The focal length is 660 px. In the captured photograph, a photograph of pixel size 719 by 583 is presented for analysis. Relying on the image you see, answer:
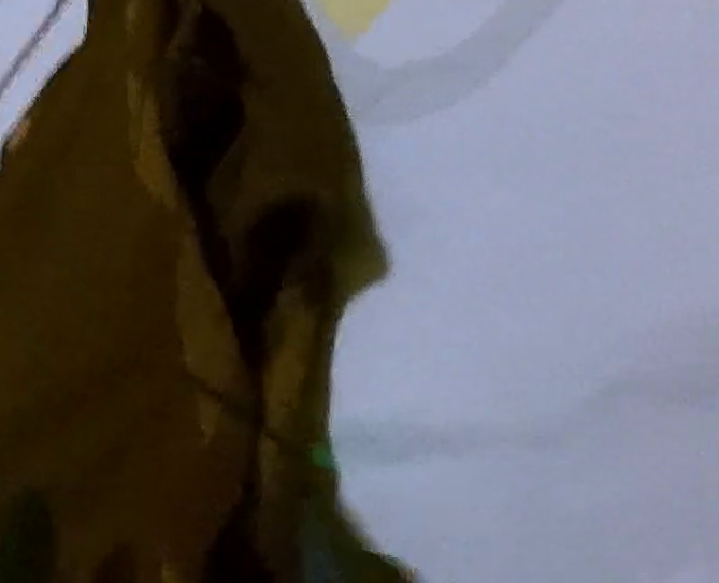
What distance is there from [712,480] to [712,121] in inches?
2.17

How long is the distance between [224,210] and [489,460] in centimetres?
7.7

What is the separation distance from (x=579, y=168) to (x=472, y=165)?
24mm

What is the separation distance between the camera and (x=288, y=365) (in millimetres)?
134

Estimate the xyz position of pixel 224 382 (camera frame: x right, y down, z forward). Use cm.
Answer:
(-2.7, 1.8, 13.0)

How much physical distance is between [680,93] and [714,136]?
1.0 cm

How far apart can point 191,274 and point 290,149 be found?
0.113 ft

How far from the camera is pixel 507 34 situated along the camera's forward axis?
13.1 centimetres

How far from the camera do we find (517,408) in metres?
0.11

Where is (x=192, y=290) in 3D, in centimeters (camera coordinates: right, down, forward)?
(-3.5, 0.0, 13.7)

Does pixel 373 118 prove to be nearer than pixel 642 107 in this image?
No

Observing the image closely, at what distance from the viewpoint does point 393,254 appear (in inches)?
5.26

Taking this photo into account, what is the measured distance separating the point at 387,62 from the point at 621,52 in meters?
0.06

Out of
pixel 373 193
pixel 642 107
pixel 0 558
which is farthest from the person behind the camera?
pixel 373 193

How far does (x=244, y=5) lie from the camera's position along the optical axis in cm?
17.1

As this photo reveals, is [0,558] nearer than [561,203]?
Yes

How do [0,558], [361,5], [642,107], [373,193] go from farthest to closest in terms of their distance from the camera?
[361,5] > [373,193] > [642,107] > [0,558]

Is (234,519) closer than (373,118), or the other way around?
(234,519)

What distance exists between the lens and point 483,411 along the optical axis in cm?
10.9

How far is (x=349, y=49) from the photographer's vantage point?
0.16 metres

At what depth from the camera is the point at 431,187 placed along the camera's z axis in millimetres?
133

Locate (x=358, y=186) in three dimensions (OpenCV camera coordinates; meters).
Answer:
(0.000, -0.023, 0.146)

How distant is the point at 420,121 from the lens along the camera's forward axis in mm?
140
